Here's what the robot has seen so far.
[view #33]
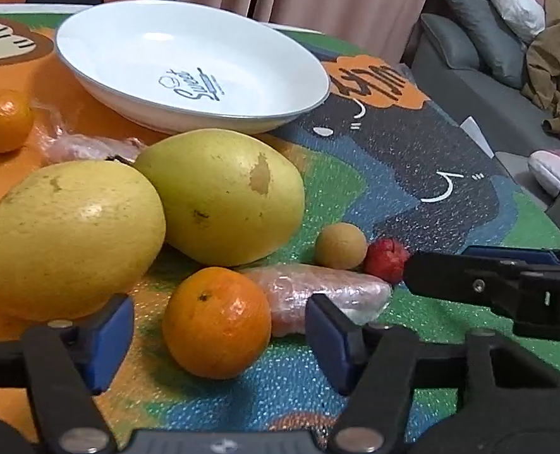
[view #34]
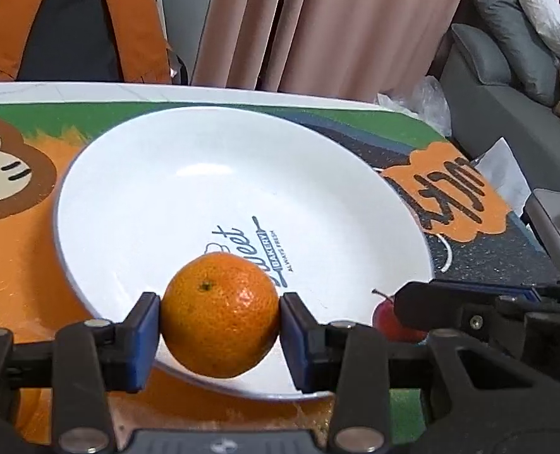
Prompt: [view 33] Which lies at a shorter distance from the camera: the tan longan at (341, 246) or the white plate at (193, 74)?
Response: The tan longan.

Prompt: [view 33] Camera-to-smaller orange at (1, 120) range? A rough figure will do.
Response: 223 millimetres.

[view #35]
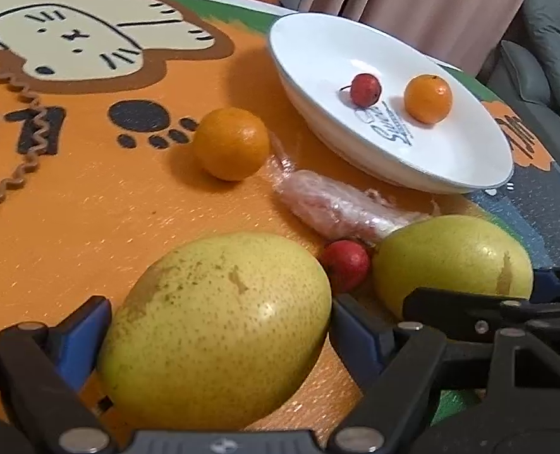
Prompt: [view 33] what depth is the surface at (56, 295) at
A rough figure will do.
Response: 154 millimetres.

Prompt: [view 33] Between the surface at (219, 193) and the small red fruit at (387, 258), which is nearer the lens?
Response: The surface at (219, 193).

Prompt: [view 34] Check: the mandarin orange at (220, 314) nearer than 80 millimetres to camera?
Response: No.

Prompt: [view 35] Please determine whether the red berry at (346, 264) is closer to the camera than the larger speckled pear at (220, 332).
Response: No.

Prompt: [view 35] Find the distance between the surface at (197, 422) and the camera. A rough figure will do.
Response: 120 millimetres.

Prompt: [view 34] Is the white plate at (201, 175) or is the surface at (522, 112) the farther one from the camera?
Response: The surface at (522, 112).

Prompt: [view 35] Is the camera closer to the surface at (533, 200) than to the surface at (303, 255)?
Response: No.

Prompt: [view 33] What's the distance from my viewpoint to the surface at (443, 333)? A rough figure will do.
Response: 243 millimetres.

